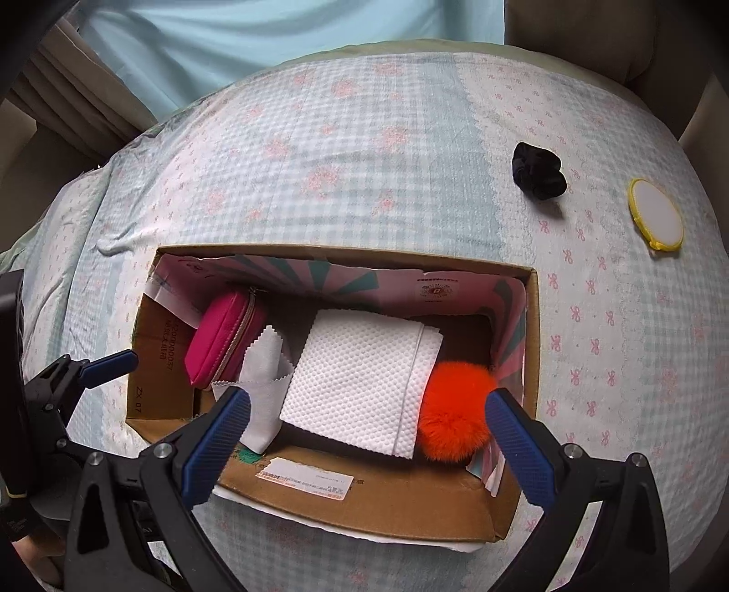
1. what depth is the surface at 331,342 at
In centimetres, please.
21.2 centimetres
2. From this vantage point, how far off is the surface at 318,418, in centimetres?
19.2 centimetres
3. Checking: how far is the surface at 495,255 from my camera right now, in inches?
9.9 inches
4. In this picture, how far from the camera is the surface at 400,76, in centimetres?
33.8 centimetres
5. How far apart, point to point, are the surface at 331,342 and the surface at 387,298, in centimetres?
5.4 centimetres
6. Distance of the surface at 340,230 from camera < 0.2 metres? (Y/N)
N
